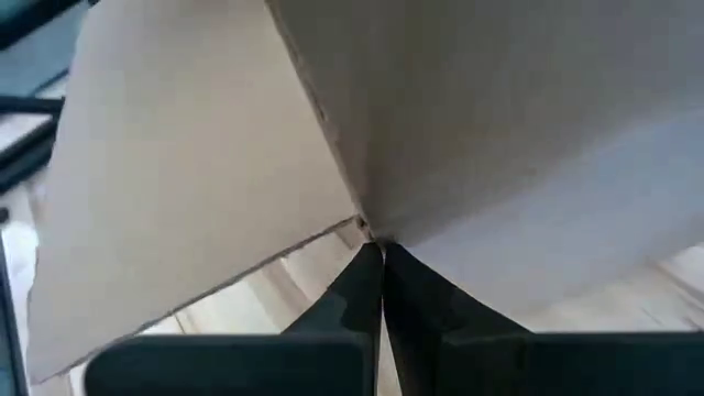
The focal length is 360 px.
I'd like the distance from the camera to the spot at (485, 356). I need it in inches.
I'd say 1.7 in.
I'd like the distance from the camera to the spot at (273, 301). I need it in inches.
I'd say 15.1 in.
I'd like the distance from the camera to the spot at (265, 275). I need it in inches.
I'd say 15.7 in.
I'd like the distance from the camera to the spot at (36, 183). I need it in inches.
I'd say 21.7 in.
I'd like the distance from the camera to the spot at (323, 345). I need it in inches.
I'd say 1.3 in.
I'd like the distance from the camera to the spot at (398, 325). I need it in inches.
I'd say 3.3 in.
